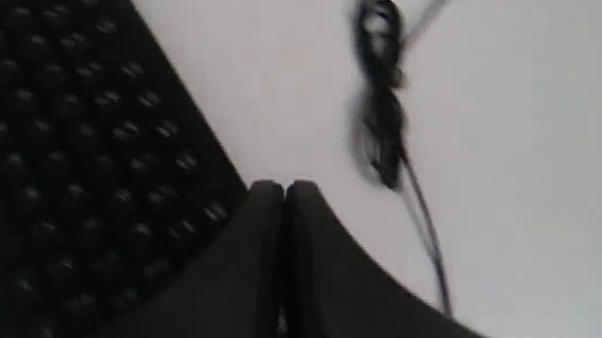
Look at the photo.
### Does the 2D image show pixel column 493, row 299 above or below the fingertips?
below

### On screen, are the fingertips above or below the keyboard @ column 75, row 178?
below

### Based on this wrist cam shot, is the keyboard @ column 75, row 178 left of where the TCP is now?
yes

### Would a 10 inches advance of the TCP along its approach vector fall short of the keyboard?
no

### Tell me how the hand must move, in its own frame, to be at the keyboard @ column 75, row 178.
left 4.0 inches, down 2.6 inches, forward 6.0 inches

